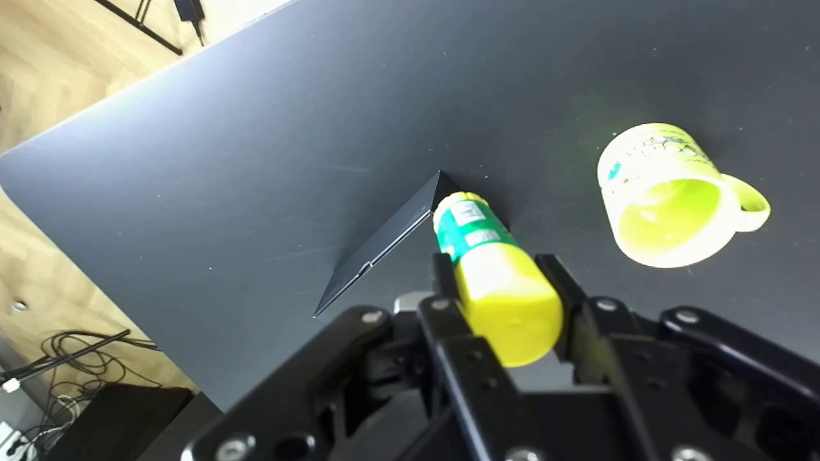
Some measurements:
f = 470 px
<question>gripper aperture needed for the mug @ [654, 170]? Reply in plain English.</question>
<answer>Just about 12 centimetres.</answer>
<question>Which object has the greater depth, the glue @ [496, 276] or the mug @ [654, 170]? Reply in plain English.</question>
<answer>Looks like the mug.</answer>
